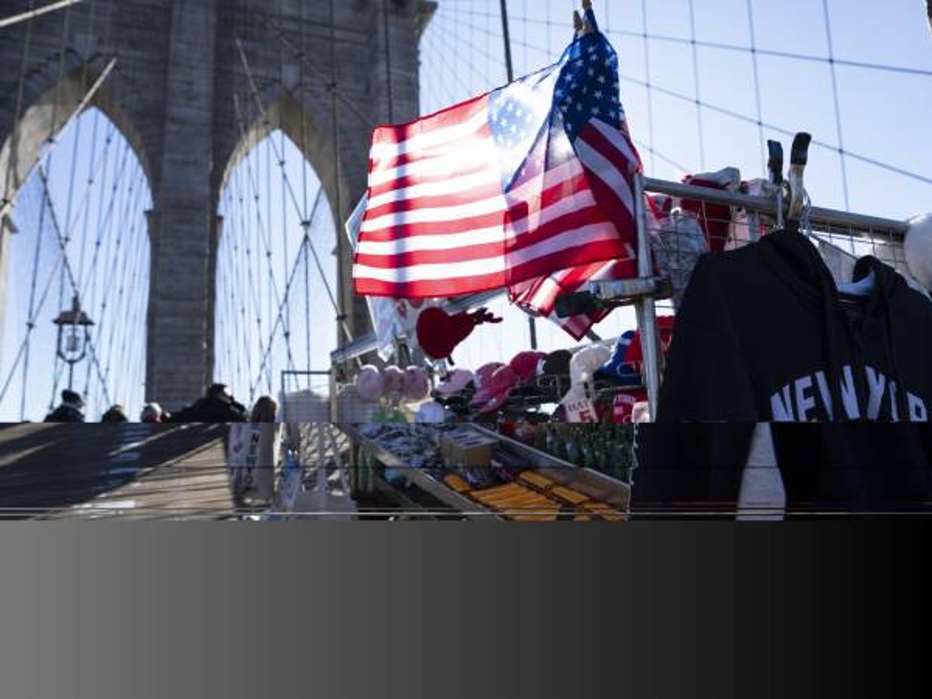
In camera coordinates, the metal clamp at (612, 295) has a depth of 2.685 m.
